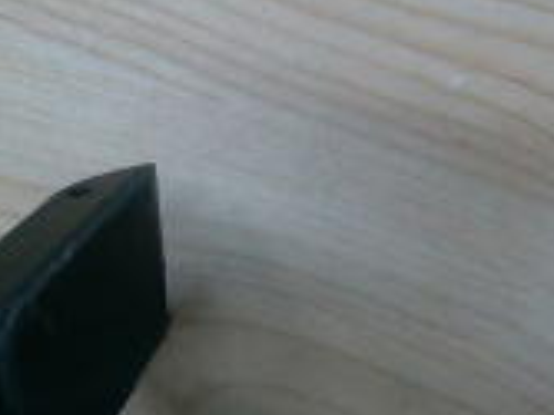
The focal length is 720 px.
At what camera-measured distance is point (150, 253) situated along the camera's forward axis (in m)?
0.089

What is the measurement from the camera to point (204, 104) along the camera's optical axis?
0.394ft

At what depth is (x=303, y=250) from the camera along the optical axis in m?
0.107

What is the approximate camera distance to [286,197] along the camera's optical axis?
0.111 m

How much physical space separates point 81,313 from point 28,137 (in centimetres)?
5.6

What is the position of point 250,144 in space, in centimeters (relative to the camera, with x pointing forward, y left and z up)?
(11.6, 0.4, 1.0)

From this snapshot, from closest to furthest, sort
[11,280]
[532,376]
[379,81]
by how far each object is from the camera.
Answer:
[11,280] < [532,376] < [379,81]

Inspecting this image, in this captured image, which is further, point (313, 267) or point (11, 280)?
point (313, 267)

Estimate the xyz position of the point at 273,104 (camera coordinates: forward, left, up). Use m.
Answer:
(0.118, 0.000, 0.017)

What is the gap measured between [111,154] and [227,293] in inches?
1.21

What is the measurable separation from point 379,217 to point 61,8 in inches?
2.74

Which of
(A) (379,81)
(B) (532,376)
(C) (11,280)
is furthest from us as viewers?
(A) (379,81)

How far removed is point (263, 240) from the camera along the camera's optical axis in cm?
10.8

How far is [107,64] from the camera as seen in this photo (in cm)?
12.6

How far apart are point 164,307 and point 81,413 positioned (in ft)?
0.099

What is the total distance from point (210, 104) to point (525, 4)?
2.25 inches

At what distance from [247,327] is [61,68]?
57 millimetres

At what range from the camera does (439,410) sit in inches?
3.73

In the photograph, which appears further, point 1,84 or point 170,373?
point 1,84

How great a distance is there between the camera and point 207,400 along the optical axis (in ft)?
0.328

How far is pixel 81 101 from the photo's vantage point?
124 millimetres

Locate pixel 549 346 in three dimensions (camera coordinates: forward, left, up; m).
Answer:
(0.096, -0.037, -0.019)
